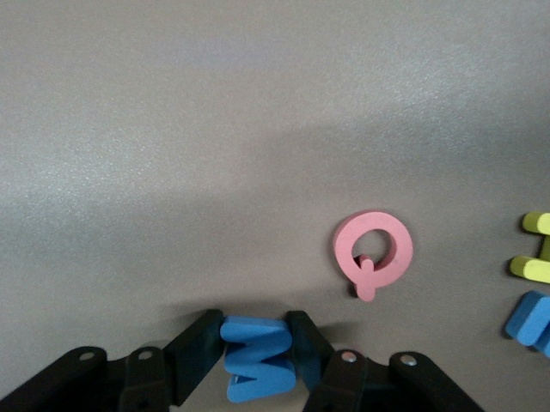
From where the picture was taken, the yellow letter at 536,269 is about 138 mm away.
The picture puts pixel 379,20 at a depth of 133 mm.
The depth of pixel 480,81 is 136 mm.
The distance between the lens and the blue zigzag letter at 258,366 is 144 mm.
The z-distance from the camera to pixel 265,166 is 141 mm.
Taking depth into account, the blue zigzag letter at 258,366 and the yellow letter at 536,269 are 124 mm apart.
